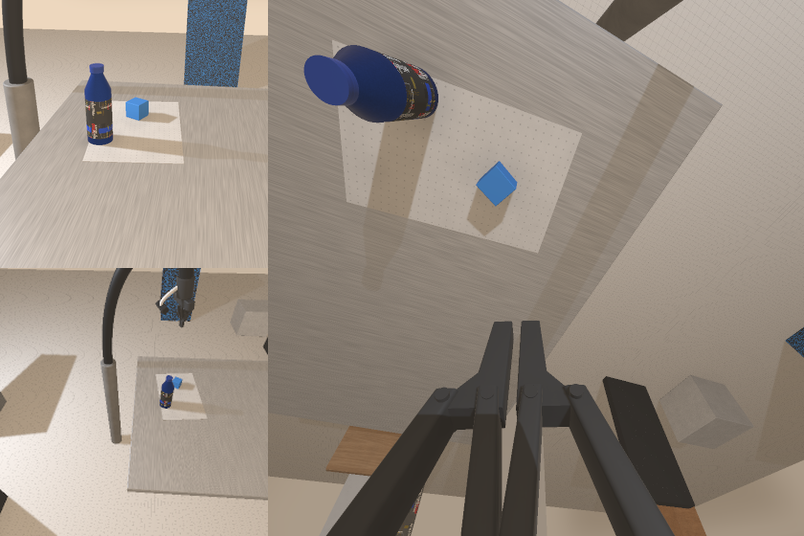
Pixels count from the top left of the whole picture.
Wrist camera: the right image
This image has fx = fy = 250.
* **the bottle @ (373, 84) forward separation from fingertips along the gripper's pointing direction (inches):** 6.5
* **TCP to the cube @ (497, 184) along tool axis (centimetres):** 27.8
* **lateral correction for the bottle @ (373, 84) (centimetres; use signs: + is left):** +12.6
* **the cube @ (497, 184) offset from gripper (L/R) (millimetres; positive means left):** +43
